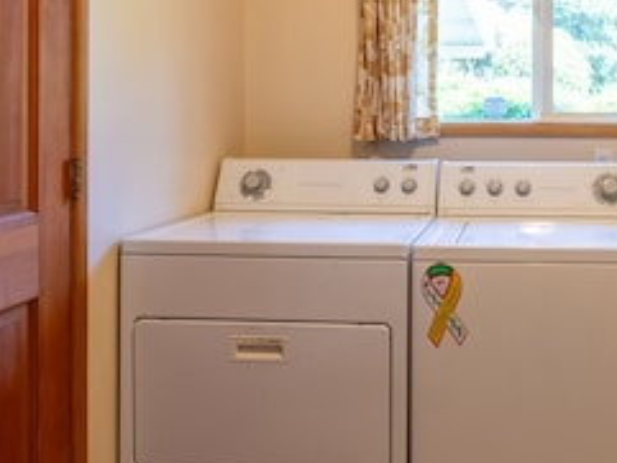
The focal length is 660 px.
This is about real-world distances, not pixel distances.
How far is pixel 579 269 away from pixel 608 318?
0.13m

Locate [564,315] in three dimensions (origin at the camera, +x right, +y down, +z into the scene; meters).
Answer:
(0.60, 0.20, 1.50)

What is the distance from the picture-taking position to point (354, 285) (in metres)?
1.65

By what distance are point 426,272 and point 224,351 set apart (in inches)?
20.9

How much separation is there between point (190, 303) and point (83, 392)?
287 millimetres

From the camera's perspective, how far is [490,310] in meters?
1.56

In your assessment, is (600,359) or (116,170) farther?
(116,170)

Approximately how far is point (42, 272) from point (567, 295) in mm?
1145

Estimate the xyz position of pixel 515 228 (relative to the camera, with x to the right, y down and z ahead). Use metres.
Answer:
(0.58, 0.00, 1.78)

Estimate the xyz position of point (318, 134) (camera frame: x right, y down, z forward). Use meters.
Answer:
(0.06, -0.37, 2.49)

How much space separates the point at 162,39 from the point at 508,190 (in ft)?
3.62

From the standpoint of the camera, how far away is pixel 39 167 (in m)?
1.57

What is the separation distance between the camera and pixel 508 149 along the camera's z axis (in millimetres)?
2287

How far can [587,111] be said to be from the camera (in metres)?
2.23

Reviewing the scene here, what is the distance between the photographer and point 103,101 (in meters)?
1.72

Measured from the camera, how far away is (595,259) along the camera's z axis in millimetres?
1467

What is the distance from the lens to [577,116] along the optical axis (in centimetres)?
224

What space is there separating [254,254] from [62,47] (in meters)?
0.63

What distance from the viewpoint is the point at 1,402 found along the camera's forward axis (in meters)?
1.58

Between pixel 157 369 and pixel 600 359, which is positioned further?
pixel 157 369
